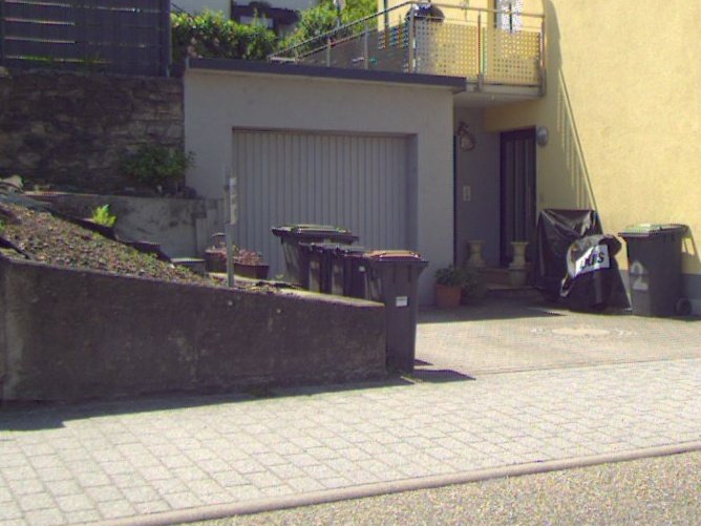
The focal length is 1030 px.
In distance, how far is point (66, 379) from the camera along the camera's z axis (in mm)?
6887

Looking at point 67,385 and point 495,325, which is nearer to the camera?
point 67,385

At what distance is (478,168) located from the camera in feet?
53.5

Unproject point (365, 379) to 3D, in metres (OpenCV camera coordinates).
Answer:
(0.13, 0.83, 7.75)

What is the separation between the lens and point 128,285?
278 inches

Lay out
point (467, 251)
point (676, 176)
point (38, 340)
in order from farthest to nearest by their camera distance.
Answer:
point (467, 251) > point (676, 176) > point (38, 340)

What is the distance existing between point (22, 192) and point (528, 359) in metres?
4.67

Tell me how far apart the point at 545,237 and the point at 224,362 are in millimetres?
6887

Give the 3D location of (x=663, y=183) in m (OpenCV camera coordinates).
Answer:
(3.86, -0.94, 12.49)

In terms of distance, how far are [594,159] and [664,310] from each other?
2541 millimetres

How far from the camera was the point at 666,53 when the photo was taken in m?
12.4

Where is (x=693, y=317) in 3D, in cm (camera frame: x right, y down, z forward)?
(384, 59, 1139)

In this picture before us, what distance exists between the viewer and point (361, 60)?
15.0 meters

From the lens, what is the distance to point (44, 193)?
9429 millimetres

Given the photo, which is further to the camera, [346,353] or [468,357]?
[468,357]

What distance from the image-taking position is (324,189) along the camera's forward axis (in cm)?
1294

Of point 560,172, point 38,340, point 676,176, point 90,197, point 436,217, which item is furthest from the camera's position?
point 560,172

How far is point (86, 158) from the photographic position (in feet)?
37.7

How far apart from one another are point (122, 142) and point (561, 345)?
5.44 metres

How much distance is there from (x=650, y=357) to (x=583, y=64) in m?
6.12

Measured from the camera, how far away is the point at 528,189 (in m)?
15.0

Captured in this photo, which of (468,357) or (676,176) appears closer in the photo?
(468,357)

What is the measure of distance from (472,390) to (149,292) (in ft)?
7.75
